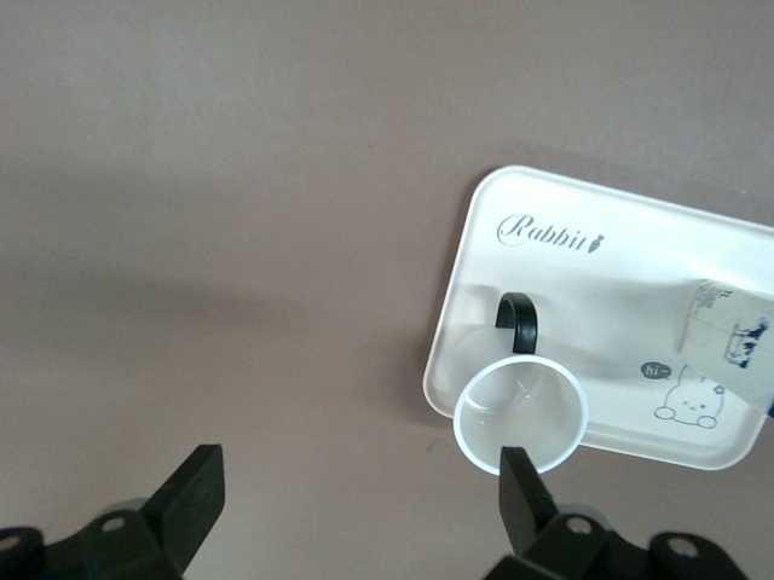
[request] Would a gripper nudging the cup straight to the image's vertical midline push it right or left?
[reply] left
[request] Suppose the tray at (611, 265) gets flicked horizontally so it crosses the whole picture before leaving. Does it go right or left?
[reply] left
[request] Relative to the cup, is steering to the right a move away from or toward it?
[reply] toward
